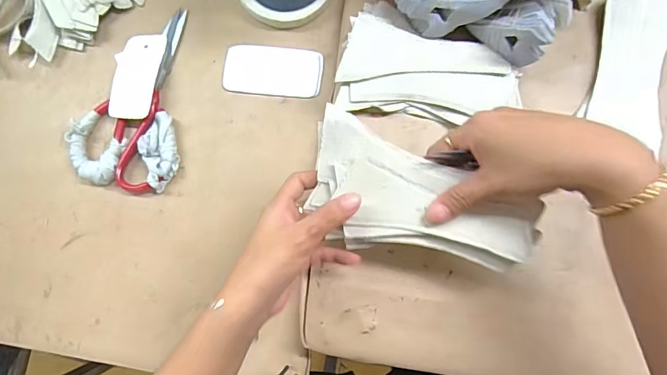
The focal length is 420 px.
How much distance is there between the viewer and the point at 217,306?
0.293 meters

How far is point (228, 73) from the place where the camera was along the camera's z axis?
46.3cm

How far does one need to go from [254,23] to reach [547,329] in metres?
0.435

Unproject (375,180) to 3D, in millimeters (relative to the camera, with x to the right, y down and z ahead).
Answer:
(31, -5, 334)

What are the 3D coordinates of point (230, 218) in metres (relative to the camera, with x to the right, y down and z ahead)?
(-0.115, 0.035, 0.450)

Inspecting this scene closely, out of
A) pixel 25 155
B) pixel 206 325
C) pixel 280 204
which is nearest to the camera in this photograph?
pixel 206 325

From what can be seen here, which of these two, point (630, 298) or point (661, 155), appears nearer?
point (630, 298)

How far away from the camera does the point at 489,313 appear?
40.5cm

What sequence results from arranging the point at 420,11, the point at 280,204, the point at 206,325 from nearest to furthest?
the point at 206,325 → the point at 280,204 → the point at 420,11

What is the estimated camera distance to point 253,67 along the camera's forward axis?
1.526 ft

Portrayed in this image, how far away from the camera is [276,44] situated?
478 millimetres

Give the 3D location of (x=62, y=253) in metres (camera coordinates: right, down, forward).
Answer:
(-0.299, 0.072, 0.424)

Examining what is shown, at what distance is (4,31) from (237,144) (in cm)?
32.3

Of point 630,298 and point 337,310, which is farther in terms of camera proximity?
point 337,310

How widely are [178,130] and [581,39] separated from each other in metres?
0.416

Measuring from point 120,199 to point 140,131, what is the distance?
7.9cm

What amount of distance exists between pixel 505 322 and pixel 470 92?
8.61 inches

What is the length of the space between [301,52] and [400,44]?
0.372 ft

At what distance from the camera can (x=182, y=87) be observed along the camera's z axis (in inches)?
18.16

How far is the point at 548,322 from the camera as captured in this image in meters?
0.403

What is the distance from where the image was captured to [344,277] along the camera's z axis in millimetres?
402

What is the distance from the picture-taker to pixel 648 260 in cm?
26.9

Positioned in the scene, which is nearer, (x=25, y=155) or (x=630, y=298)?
(x=630, y=298)
